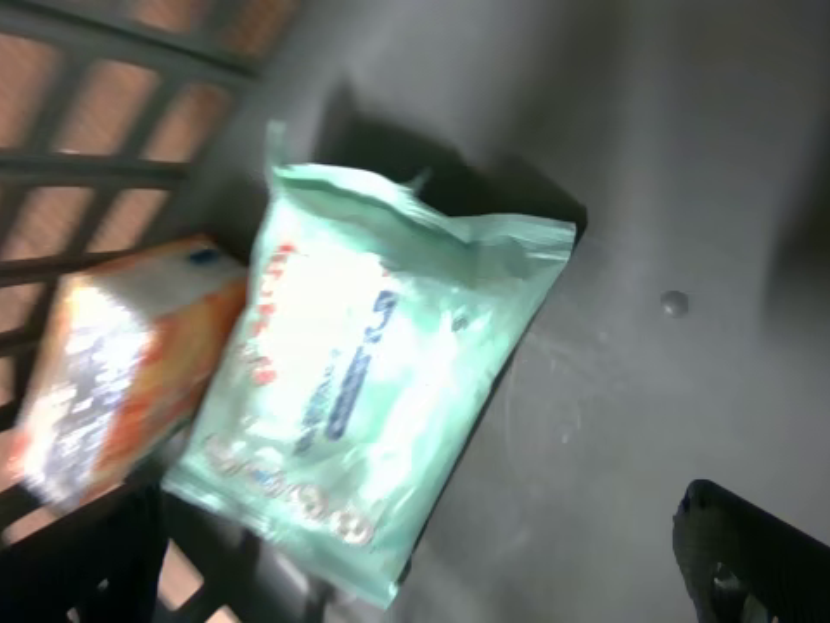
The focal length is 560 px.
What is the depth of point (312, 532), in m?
0.170
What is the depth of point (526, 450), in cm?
16.1
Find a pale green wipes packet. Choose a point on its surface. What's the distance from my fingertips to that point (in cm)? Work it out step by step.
Where the fingertips would meet: at (410, 511), depth ~ 9.5 cm
Pale green wipes packet: at (398, 291), depth ~ 13.7 cm
Forward = object depth - fingertip depth = 13.7 - 9.5 = 4.2 cm
Right of the fingertips ~ -0.3 cm
Down from the fingertips ~ -3.9 cm
Distance = sqrt(forward**2 + right**2 + down**2) = sqrt(4.2**2 + (-0.3)**2 + (-3.9)**2) = 5.7 cm
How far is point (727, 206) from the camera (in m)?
0.128
